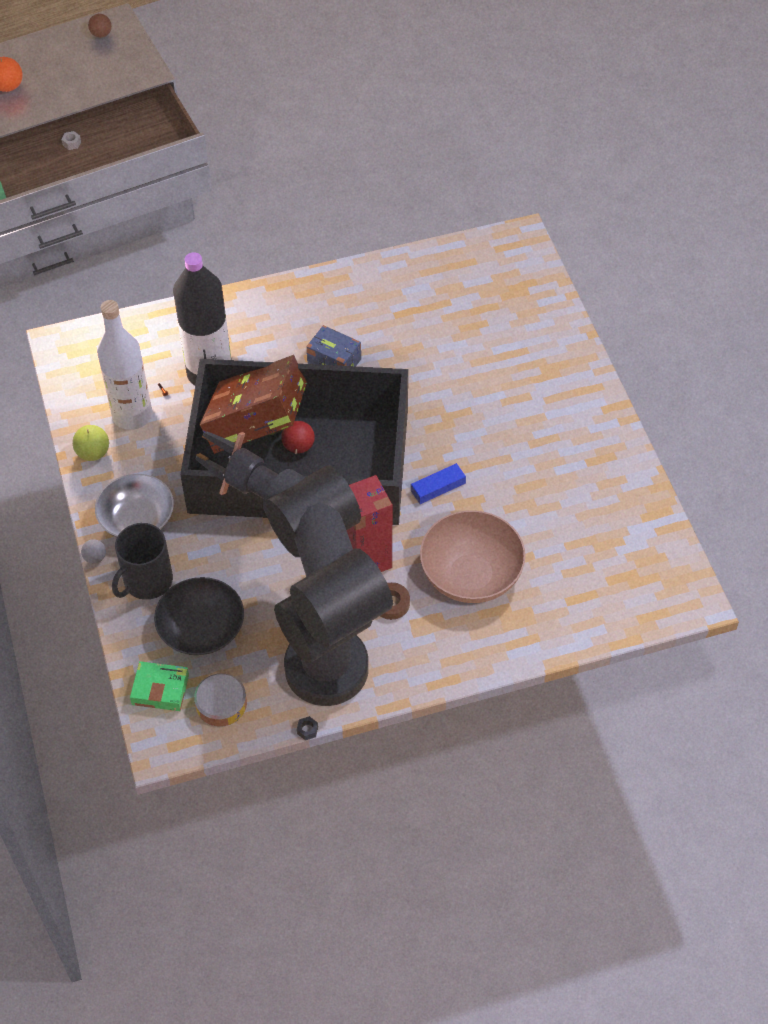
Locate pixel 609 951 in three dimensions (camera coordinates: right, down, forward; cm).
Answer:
(44.3, 86.3, 329.6)

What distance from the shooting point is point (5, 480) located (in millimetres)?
3943

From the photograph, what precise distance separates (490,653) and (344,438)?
51.9 cm

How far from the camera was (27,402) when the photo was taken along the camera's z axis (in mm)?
4073

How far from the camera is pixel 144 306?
3282mm

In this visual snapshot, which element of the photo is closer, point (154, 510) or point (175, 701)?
point (175, 701)

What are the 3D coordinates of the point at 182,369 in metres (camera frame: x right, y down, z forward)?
(-0.383, -0.271, 3.193)

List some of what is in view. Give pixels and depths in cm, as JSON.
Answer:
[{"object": "bowl", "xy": [199, 616], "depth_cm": 288.1}, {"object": "nut", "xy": [309, 733], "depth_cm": 274.0}]

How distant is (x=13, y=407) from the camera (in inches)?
160.03

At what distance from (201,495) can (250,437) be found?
146 millimetres

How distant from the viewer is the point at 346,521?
2687 mm

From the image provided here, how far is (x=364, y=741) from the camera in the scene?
3.556 m

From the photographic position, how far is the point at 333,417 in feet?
10.244

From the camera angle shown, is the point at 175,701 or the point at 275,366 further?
the point at 275,366

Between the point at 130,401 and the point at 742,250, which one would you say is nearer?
the point at 130,401

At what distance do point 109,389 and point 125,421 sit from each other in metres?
0.087

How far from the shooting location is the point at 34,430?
4.025m

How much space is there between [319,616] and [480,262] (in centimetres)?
112.3
